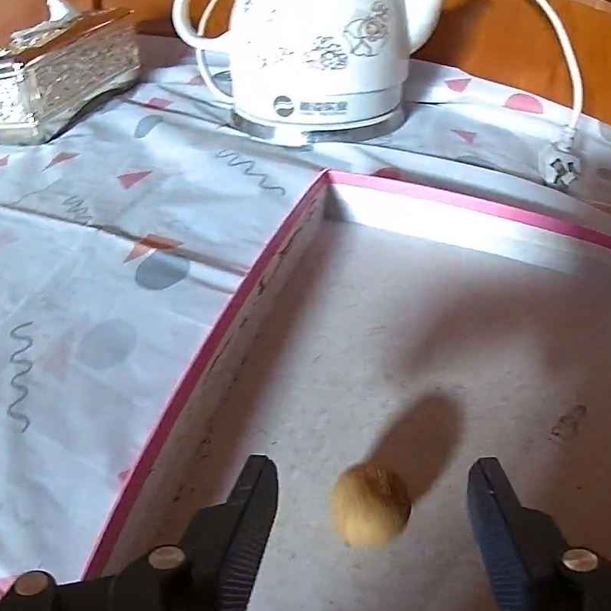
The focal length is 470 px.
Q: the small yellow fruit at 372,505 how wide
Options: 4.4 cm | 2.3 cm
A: 2.3 cm
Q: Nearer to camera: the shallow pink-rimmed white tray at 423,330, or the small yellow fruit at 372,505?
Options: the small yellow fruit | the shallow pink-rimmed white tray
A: the small yellow fruit
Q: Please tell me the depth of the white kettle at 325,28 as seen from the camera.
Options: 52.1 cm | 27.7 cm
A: 27.7 cm
